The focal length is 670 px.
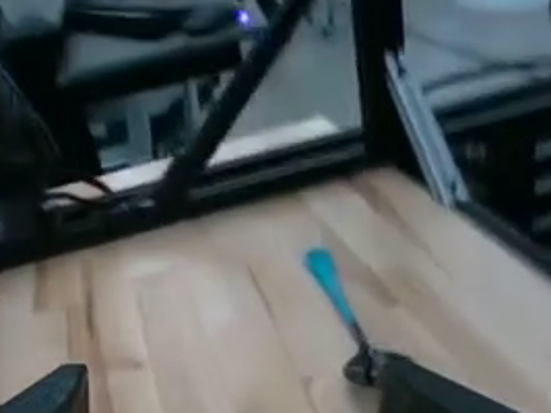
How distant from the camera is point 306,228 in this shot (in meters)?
0.601

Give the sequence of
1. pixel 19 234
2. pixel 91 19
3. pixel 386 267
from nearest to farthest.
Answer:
1. pixel 386 267
2. pixel 19 234
3. pixel 91 19

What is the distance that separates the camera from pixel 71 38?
1224mm

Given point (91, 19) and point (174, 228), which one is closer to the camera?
point (174, 228)

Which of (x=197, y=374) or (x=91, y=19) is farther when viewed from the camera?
(x=91, y=19)

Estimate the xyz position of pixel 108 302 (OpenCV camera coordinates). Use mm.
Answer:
(-138, 79, 533)

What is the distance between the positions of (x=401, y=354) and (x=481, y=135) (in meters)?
0.347

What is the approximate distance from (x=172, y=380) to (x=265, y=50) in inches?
12.63

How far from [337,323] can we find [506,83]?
0.436m

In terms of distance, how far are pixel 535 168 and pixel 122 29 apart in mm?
743

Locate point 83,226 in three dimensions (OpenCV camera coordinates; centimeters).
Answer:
(-18.6, 1.8, 62.7)

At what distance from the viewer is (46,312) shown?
0.532 metres

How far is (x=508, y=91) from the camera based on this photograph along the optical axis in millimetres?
770

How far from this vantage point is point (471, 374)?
407mm

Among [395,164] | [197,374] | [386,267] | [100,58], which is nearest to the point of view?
[197,374]

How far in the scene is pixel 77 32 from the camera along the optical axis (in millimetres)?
1243

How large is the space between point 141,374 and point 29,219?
0.831 feet

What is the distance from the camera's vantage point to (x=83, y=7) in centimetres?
128.7

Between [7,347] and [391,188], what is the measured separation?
0.373 meters

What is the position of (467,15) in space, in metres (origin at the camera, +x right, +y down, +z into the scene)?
(1.032, -1.044, 4.013)

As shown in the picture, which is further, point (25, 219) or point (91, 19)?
point (91, 19)

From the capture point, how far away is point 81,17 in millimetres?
1238

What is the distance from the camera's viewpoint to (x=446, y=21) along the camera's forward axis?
3.954 m
